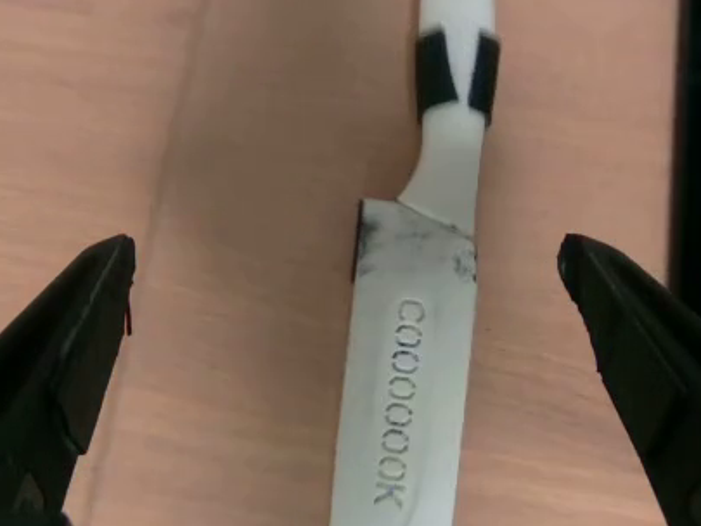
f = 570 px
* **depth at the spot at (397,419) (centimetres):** 20.2
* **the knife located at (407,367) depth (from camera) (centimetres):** 20.7
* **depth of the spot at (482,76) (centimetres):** 22.4
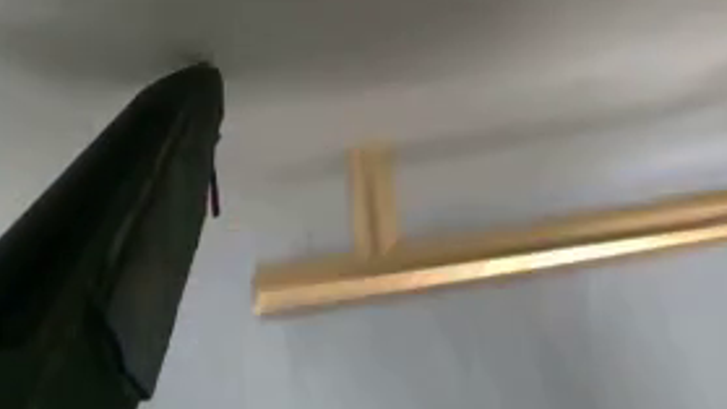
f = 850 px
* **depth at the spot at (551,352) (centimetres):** 62.1
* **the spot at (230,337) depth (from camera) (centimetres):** 69.6
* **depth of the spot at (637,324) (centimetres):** 60.3
